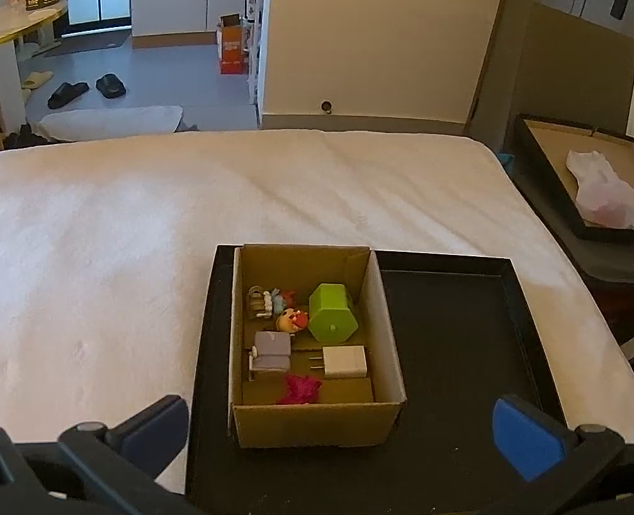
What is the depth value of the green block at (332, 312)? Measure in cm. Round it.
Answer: 47 centimeters
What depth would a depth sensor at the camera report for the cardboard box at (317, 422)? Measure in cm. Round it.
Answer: 36 centimeters
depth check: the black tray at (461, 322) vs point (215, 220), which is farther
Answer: Point (215, 220)
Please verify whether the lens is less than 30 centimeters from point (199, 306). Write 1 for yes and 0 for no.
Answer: 0
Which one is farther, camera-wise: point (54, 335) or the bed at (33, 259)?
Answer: The bed at (33, 259)
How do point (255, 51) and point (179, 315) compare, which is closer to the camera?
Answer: Point (179, 315)
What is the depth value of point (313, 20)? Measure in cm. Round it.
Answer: 150 centimeters
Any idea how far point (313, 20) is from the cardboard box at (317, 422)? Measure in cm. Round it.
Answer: 149 centimeters
